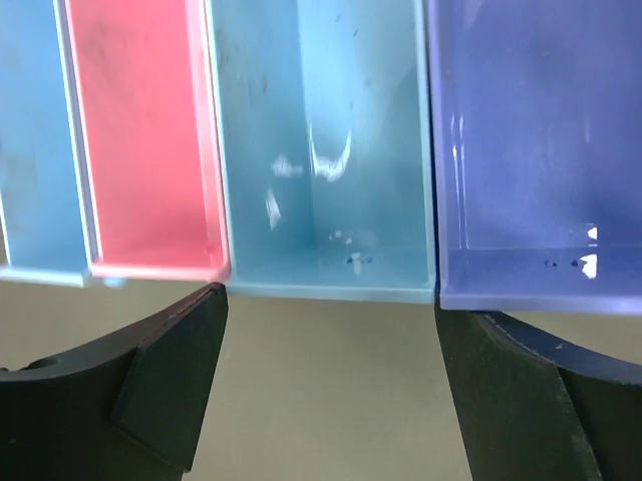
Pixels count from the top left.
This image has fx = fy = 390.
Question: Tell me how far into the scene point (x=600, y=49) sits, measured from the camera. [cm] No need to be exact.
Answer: Roughly 15 centimeters.

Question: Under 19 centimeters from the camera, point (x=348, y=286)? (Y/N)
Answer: Y.

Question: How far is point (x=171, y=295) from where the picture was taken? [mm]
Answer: Roughly 261 millimeters.

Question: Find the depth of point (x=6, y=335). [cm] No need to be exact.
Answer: Roughly 36 centimeters.

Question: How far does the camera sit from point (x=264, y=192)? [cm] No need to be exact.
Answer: Roughly 16 centimeters.

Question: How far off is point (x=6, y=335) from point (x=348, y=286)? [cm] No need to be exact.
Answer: Roughly 38 centimeters.

